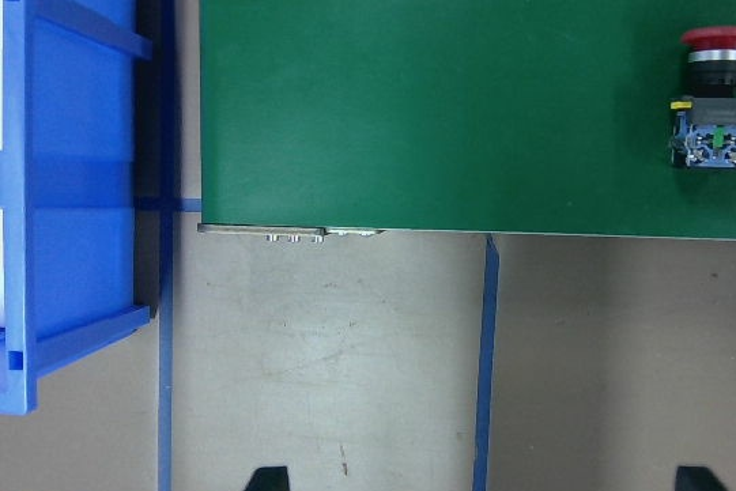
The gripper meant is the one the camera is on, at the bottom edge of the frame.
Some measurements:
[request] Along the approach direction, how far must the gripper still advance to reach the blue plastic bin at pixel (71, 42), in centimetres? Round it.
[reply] 22 centimetres
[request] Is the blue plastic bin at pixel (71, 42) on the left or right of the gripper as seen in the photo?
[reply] Left
